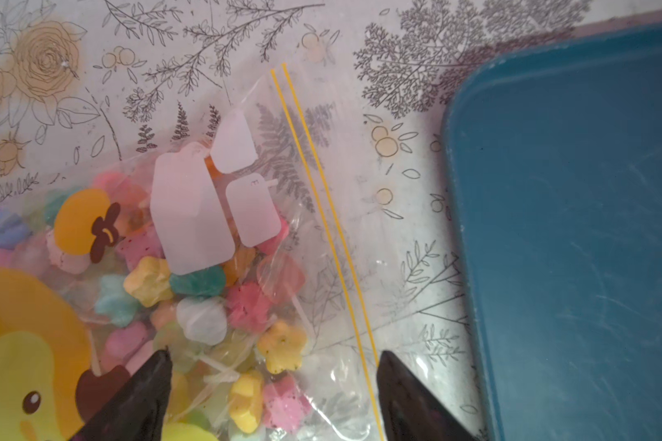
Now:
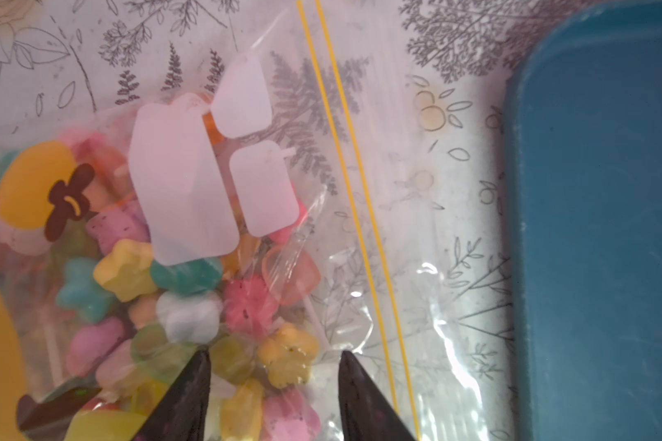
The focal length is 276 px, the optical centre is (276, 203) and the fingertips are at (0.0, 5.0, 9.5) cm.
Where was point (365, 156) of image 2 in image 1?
[335, 180]
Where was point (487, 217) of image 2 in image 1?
[439, 223]
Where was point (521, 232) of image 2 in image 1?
[461, 233]
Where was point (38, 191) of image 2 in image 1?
[84, 226]
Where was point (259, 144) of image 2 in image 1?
[249, 176]
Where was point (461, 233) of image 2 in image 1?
[419, 237]
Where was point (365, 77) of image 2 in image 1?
[331, 118]
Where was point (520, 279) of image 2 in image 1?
[465, 271]
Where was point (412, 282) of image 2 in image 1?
[381, 281]
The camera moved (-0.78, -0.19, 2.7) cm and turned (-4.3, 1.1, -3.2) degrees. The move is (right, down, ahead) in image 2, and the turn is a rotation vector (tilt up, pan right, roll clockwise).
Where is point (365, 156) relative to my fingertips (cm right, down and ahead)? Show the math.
Same point in image 1: (335, 180)
Lens distortion: small
Corrected for the turn = (335, 180) rotated by (4.3, -1.1, 3.2) degrees = (332, 162)
Disparity in x = 332 − 365 = -33 px
Pixels from centre = 332 − 276 = 56 px
Depth = (focal length × move right − pixels from centre × move ahead) / disparity = (276 × (-0.78) − 56 × 2.7) / (-33) = (-215.28 − 151.2) / (-33) = -366.48 / (-33) = 11.1 cm
Right of the camera = (x − centre x) × depth / focal length = (365 − 276) × 11.1 / 276 = 3.6 cm
Down from the camera = (y − centre y) × depth / focal length = (156 − 203) × 11.1 / 276 = -1.9 cm
From the fingertips = (right, down, depth) − fingertips = (3.6, -1.9, 11.1) − (0.0, 5.0, 9.5) = (3.6, -6.9, 1.6) cm
Between the fingers? no
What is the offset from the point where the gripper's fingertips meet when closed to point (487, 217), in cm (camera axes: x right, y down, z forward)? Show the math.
Same point in image 1: (439, 223)
Lens distortion: small
Corrected for the turn = (439, 223) rotated by (4.3, -1.1, 3.2) degrees = (431, 211)
Disparity in x = 431 − 487 = -56 px
Pixels from centre = 431 − 276 = 155 px
Depth = (focal length × move right − pixels from centre × move ahead) / disparity = (276 × (-0.78) − 155 × 2.7) / (-56) = (-215.28 − 418.5) / (-56) = -633.78 / (-56) = 11.3 cm
Right of the camera = (x − centre x) × depth / focal length = (487 − 276) × 11.3 / 276 = 8.6 cm
Down from the camera = (y − centre y) × depth / focal length = (217 − 203) × 11.3 / 276 = 0.6 cm
From the fingertips = (right, down, depth) − fingertips = (8.6, 0.6, 11.3) − (0.0, 5.0, 9.5) = (8.6, -4.4, 1.8) cm
Between the fingers? no
